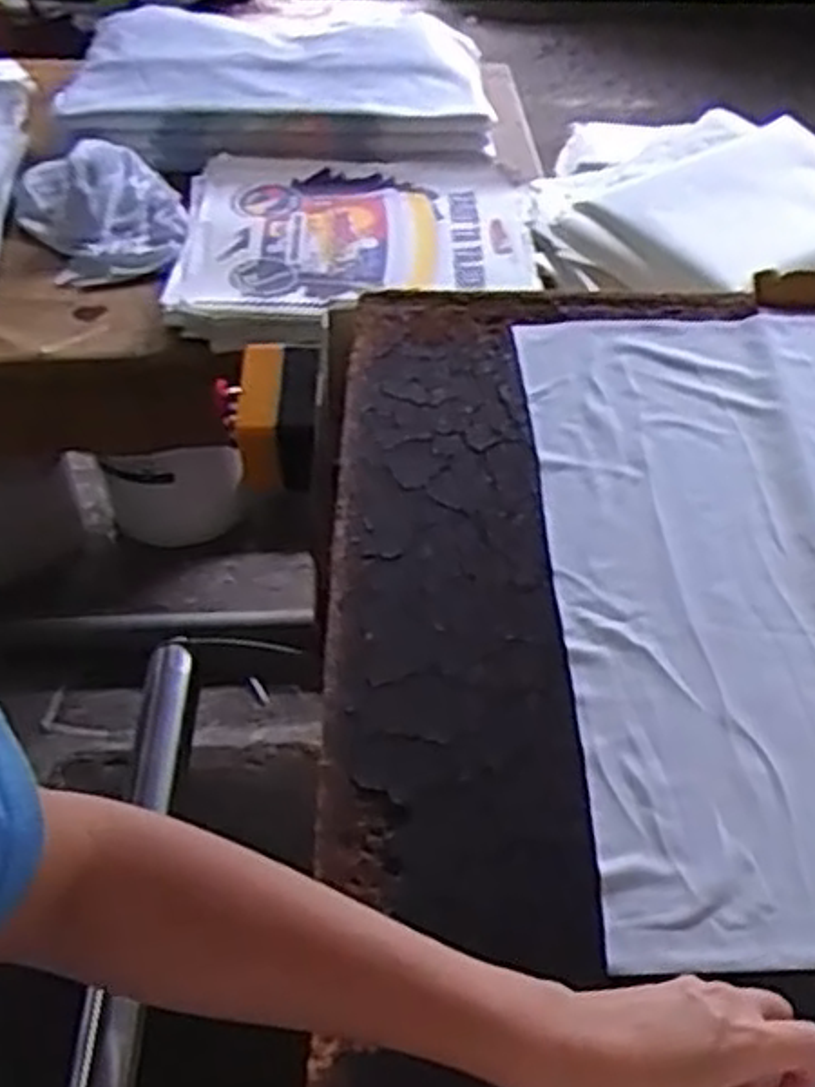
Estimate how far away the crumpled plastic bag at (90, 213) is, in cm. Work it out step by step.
Edge pixels: (13, 215), (187, 216)
Physical size ≈ 20.9 cm
Size in pixels = √((187 − 13)² + (216 − 215)²) = 174 px
Focal length ≈ 1090 px
Depth = focal length × physical size / size in pixels = 1090 × 20.9 / 174 = 130.9 cm
